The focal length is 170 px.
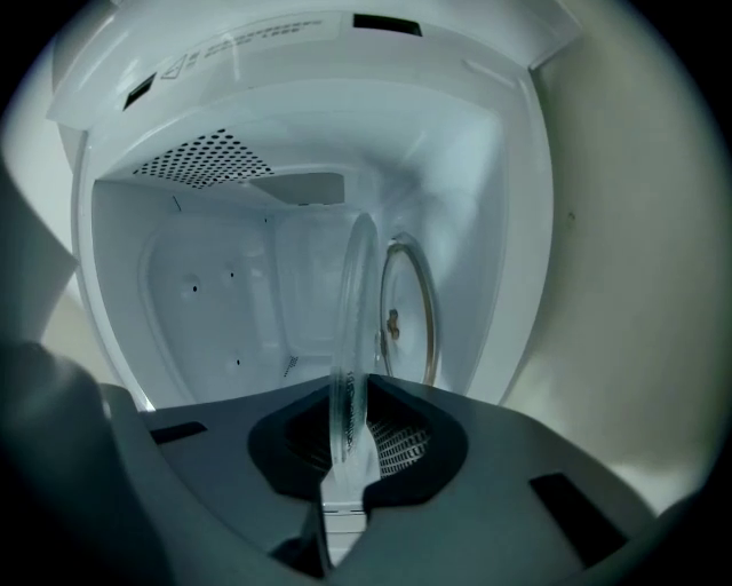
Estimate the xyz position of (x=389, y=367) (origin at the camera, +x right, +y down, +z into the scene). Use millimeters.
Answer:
(32, 104, 225)

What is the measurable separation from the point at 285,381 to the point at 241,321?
0.15m

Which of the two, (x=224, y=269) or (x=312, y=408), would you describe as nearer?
(x=312, y=408)

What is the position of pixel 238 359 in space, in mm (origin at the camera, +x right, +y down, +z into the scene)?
(-173, 93, 196)

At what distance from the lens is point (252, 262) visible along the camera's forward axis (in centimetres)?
23.7

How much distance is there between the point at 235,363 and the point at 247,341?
43 mm

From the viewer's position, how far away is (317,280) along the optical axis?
309mm

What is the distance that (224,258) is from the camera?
0.581ft

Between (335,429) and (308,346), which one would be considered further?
(308,346)

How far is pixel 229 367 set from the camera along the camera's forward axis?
0.17 meters

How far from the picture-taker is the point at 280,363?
0.31 m

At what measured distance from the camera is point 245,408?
0.06m

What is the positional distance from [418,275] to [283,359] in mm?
319

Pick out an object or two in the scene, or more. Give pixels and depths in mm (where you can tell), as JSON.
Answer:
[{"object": "cavity walls", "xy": [206, 299], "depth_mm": 148}, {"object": "turntable plate", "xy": [350, 333]}, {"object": "round ring", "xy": [408, 311]}]

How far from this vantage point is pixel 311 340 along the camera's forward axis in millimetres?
344

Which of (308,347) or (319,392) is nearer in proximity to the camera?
(319,392)

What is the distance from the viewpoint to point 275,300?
300 mm

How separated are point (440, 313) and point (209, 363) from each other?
0.756 ft
